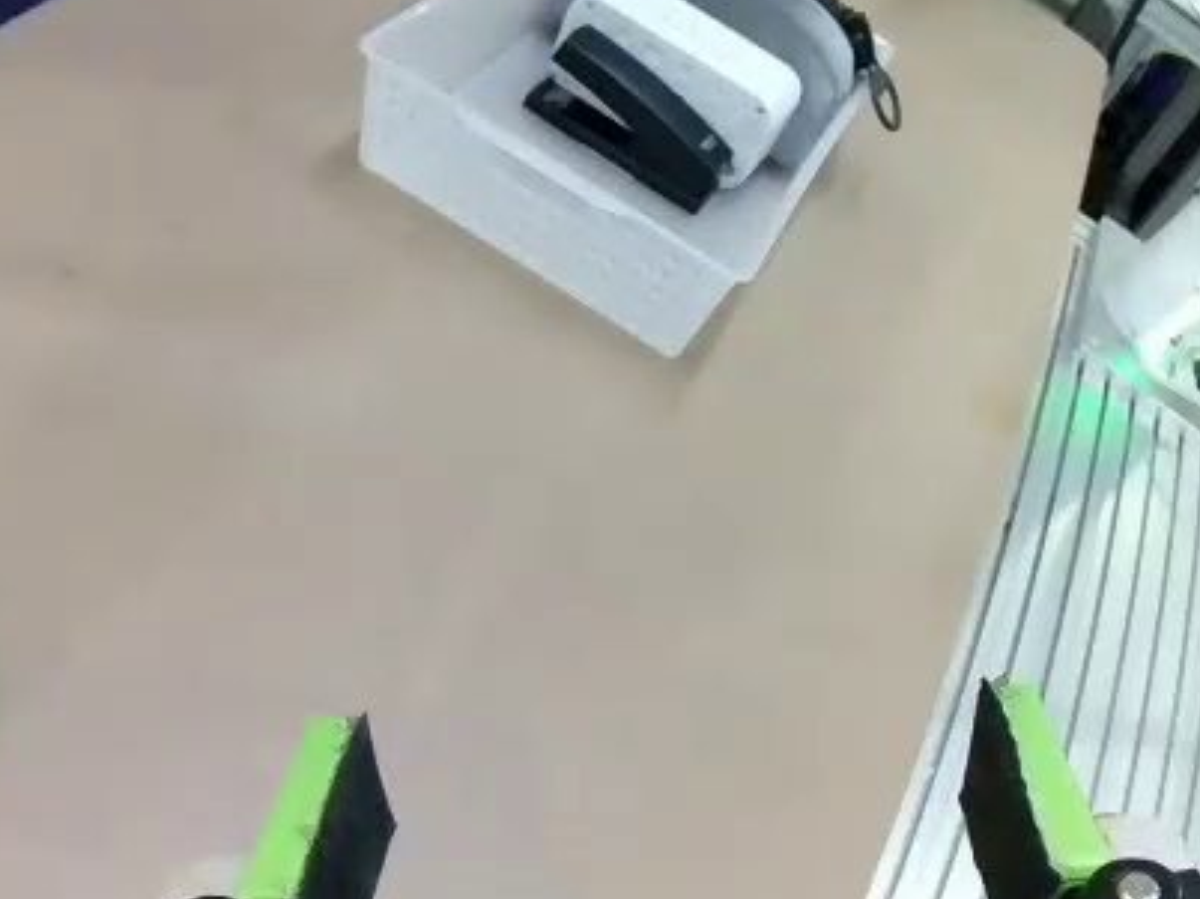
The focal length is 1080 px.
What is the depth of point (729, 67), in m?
0.573
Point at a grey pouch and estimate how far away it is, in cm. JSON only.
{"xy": [780, 10], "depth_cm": 59.6}
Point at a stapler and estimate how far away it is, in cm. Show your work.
Location: (655, 82)
Opposite edges: (563, 26), (766, 157)
Apparent span = √((766 − 563)² + (157 − 26)²) = 242 px
Actual span ≈ 13.7 cm
Distance from the camera = focal length × actual span / apparent span = 1080 × 13.7 / 242 = 61.1 cm
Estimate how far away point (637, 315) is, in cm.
52.2
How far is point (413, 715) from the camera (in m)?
0.387
